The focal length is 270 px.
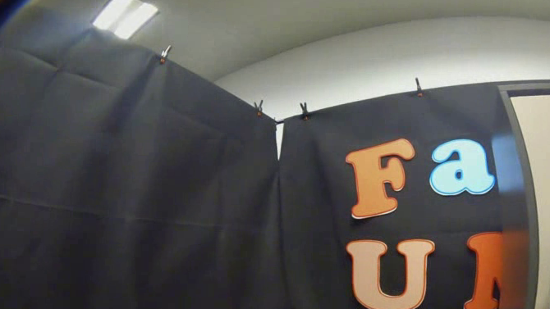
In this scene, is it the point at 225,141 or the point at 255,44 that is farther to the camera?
the point at 255,44

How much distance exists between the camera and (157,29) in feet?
7.162

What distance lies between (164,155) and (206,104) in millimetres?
302

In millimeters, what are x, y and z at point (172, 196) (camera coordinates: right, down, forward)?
(-302, 124, 716)

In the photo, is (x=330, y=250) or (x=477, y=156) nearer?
(x=477, y=156)

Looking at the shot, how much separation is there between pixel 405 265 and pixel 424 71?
1389 millimetres

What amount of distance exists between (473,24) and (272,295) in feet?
7.678

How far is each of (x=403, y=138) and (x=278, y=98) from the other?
137.5 centimetres

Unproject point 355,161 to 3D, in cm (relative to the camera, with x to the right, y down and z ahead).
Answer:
(31.4, 2.9, 100.2)

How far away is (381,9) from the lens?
1.702 meters

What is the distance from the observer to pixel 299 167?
3.761 ft

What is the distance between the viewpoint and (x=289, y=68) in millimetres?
2265

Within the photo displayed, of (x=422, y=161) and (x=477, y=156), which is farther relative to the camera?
(x=422, y=161)

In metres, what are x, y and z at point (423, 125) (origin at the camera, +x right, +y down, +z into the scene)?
(0.563, -0.148, 0.895)

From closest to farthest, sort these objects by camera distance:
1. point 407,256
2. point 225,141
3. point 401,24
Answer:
point 407,256 < point 225,141 < point 401,24

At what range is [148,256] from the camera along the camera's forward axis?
22.91 inches

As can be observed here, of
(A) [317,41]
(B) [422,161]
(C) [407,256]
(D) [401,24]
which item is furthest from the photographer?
(A) [317,41]

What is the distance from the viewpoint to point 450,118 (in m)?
0.839

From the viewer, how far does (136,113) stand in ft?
2.259

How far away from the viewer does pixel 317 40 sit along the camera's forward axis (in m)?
2.292

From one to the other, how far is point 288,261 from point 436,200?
0.624 m

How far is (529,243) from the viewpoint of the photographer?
23.7 cm

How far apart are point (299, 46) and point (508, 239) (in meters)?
2.499
